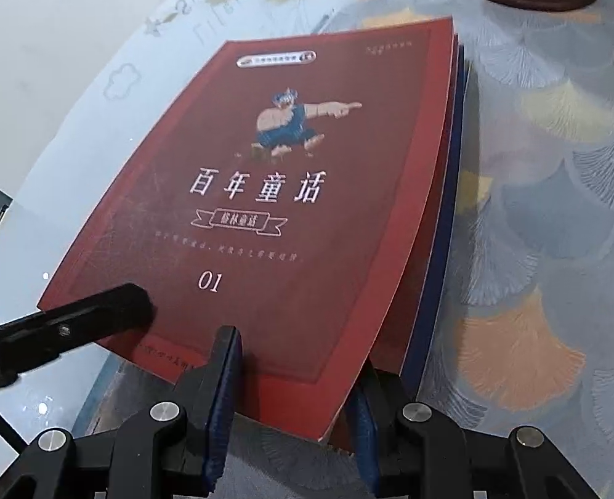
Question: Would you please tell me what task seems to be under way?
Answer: The gripper seems to be picking up or moving a book.

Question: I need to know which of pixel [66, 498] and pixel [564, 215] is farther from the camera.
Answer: Between pixel [66, 498] and pixel [564, 215], the greater distance from the camera belongs to pixel [564, 215].

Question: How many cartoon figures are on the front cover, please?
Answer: One cartoon figure

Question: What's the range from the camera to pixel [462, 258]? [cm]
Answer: The camera sees pixel [462, 258] at a depth of 15.5 cm.

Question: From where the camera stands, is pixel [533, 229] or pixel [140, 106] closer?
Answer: Comparing pixel [533, 229] with pixel [140, 106], the nearer to the camera is pixel [533, 229].

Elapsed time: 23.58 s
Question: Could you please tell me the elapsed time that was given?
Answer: 23.58 s

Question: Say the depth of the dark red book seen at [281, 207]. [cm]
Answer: In camera coordinates, the dark red book seen at [281, 207] has a depth of 15.1 cm.

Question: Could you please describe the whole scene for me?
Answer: A red book with white Chinese characters and a cartoon figure on its cover lies at an angle, with something dark blue beneath it. The surface around it has a grey, yellow and orange scallop pattern, with a pale area at the left. Black gripper parts reach in from the bottom and left edges.

